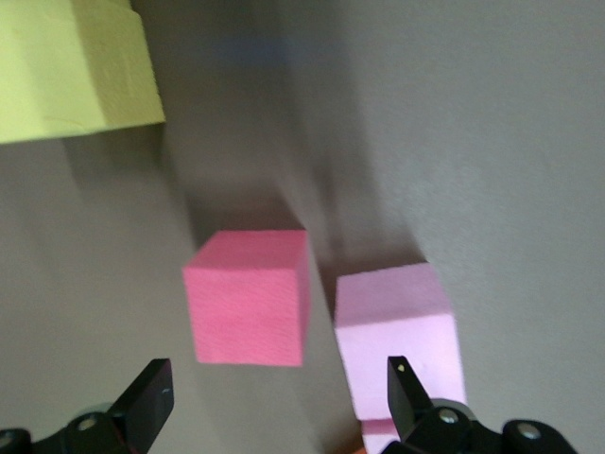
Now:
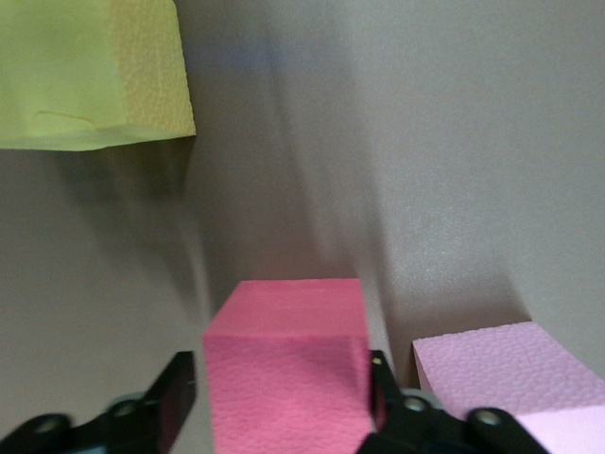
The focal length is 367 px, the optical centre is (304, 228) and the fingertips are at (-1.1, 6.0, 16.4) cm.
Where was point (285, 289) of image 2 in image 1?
[248, 237]
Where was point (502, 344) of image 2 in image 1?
[397, 278]
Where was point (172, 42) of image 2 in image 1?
[139, 49]
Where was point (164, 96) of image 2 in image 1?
[134, 96]
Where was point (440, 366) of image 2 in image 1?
[350, 293]
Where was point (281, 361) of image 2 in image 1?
[239, 287]
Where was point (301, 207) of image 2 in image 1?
[254, 178]
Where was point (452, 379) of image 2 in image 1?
[354, 302]
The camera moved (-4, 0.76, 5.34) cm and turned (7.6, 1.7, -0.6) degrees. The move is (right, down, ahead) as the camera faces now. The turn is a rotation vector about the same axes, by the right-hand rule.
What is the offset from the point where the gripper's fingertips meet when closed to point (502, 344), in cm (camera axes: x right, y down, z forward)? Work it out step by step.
Same point in image 1: (397, 278)
Lens distortion: small
Without the rotation = (397, 278) rotated by (-7.6, -1.7, 0.6) degrees = (387, 329)
Parallax in x = 387 - 502 = -115 px
Pixels from centre = 387 - 304 = 83 px
Depth = (focal length * move right - pixels from centre * move ahead) / parallax = (367 * (-4) - 83 * 5.34) / (-115) = (-1468 - 443.22) / (-115) = -1911.22 / (-115) = 16.6 cm
Right of the camera = (x - centre x) * depth / focal length = (502 - 304) * 16.6 / 367 = 9.0 cm
Down from the camera = (y - centre y) * depth / focal length = (344 - 228) * 16.6 / 367 = 5.2 cm
Offset = (right, down, depth) - fingertips = (9.0, 5.2, 16.6) - (-1.1, 6.0, 16.4) = (10.1, -0.8, 0.2) cm
Would closing now pinch that exact spot? no
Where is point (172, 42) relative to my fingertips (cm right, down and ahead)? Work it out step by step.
Same point in image 1: (139, 49)
Lens distortion: small
Without the rotation = (139, 49) rotated by (-7.6, -1.7, 0.6) degrees = (137, 102)
Parallax in y = 102 - 42 = 60 px
Pixels from centre = 102 - 228 = -126 px
Depth = (focal length * move down - pixels from centre * move ahead) / parallax = (367 * 0.76 - (-126) * 5.34) / 60 = (278.92 - (-672.84)) / 60 = 951.76 / 60 = 15.9 cm
Right of the camera ~ -5.8 cm
Down from the camera ~ -8.2 cm
Offset = (right, down, depth) - fingertips = (-5.8, -8.2, 15.9) - (-1.1, 6.0, 16.4) = (-4.7, -14.2, -0.5) cm
Would closing now pinch that exact spot? no
